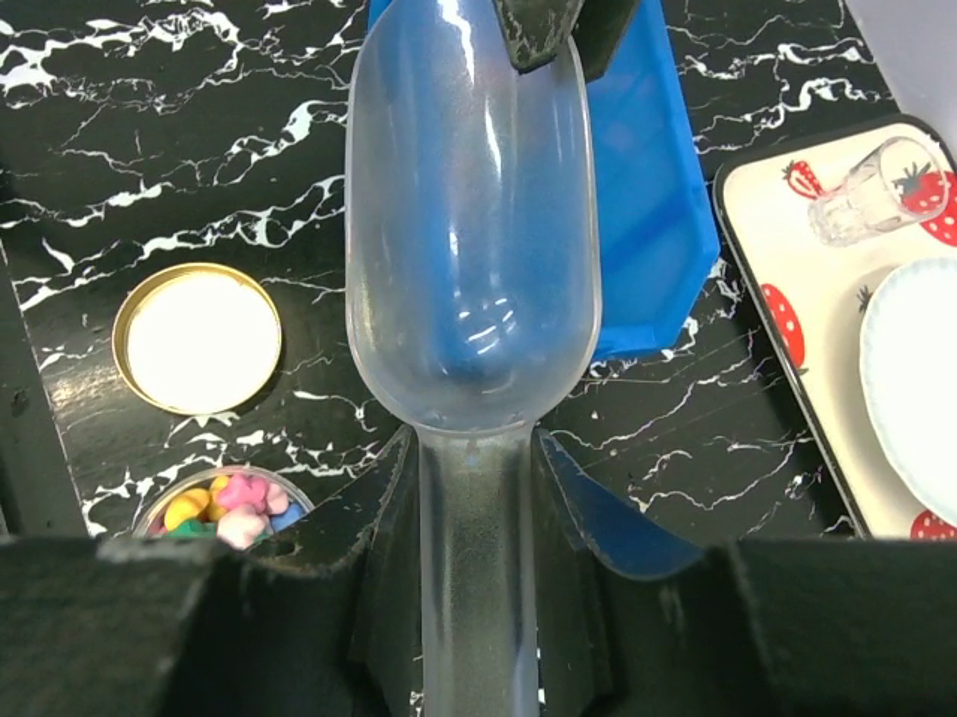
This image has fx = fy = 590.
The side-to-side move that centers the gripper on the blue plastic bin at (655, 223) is ten centimetres to the right.
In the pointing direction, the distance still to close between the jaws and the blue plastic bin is nineteen centimetres.
